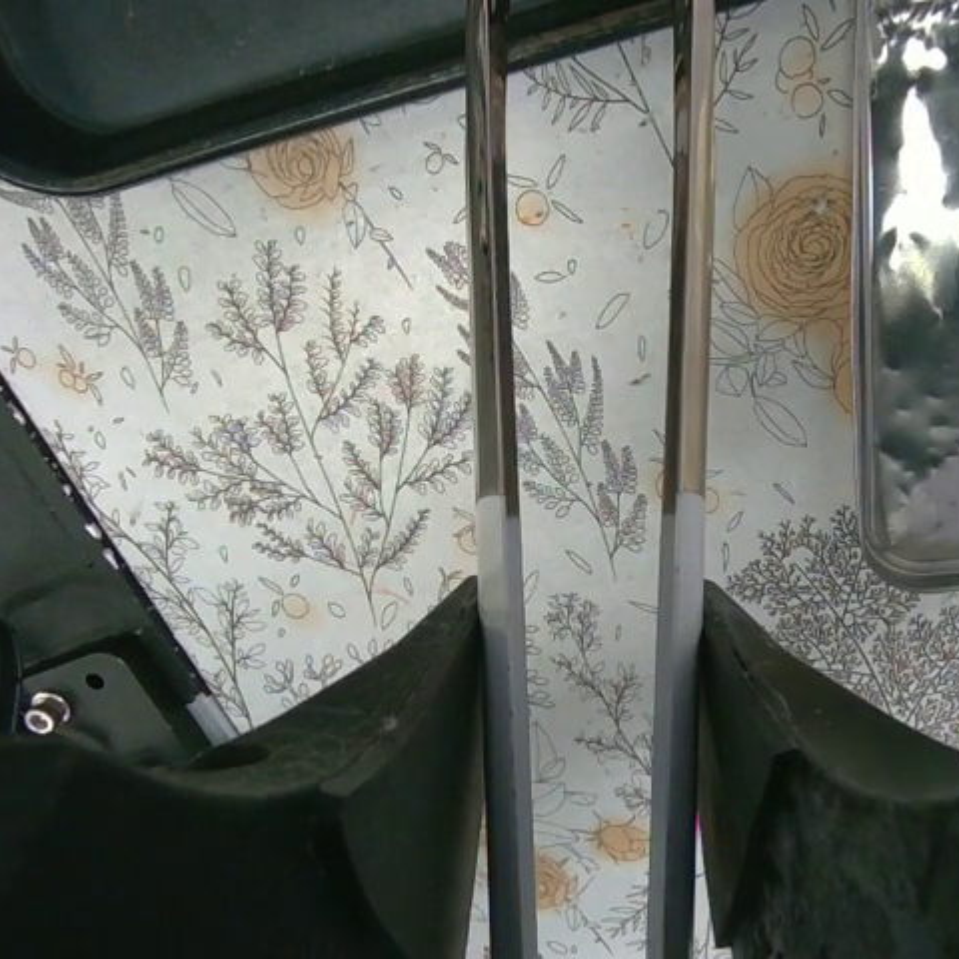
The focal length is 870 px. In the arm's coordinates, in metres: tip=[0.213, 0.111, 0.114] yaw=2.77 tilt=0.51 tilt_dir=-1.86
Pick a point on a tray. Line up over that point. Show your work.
Tray: pixel (90, 94)
Where the gripper would land: (612, 416)
Offset right in the picture ≈ -0.137 m
Offset up in the picture ≈ 0.088 m
Picture right, in the arm's axes = (cos(yaw), sin(yaw)) = (cos(2.77), sin(2.77)) = (-0.932, 0.363)
Picture up, in the arm's axes = (-sin(yaw), cos(yaw)) = (-0.363, -0.932)
Move = offset right × picture right + offset up × picture up = -0.137 × (-0.932, 0.363) + 0.088 × (-0.363, -0.932) = (0.096, -0.132) m
Goal = tip + move = (0.213, 0.111) + (0.096, -0.132) = (0.309, -0.021) m
Distance to move = √(0.096² + (-0.132)²) = 0.163 m
Lined up to begin with (within 0.02 m)? 0.163 ≥ 0.02, so no
